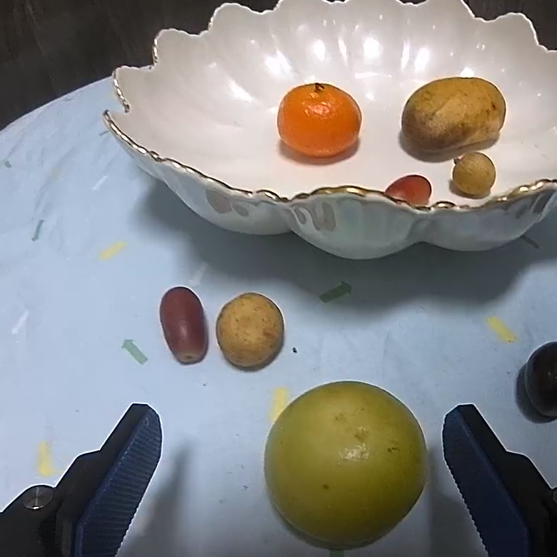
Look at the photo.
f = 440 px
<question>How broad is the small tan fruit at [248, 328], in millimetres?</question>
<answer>I'd estimate 25 millimetres.</answer>
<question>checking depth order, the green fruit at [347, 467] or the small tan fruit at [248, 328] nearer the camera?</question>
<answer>The green fruit is in front.</answer>
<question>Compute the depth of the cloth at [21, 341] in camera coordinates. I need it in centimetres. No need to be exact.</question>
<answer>Its depth is about 18 centimetres.</answer>
